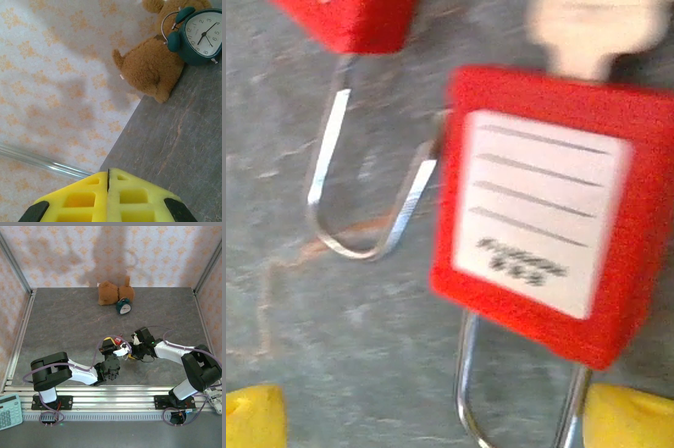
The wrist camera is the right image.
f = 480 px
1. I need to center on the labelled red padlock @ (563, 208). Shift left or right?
right
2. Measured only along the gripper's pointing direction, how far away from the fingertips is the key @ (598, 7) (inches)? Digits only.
0.5
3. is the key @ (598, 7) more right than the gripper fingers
Yes
